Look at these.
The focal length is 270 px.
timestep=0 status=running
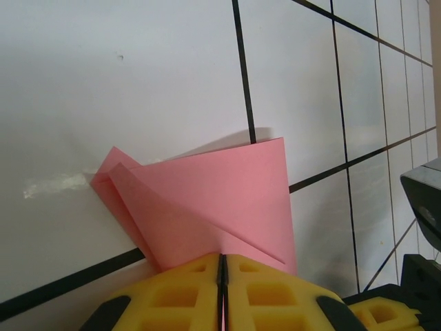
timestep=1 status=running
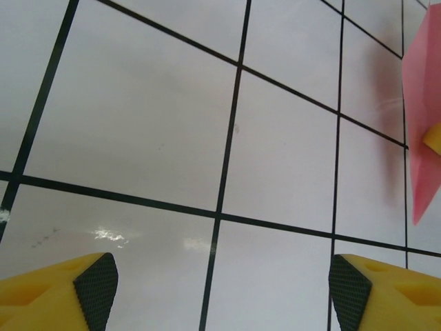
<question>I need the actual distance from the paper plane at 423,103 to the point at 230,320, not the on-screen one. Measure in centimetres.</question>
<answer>22.6 cm.</answer>
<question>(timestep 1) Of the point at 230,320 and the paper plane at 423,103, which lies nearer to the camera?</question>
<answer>The point at 230,320.</answer>
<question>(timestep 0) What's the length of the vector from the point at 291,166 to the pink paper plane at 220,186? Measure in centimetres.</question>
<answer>5.2 cm.</answer>
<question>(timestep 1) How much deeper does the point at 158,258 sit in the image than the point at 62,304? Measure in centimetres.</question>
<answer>7.4 cm.</answer>
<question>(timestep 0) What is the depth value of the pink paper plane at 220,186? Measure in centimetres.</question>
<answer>10.3 cm.</answer>
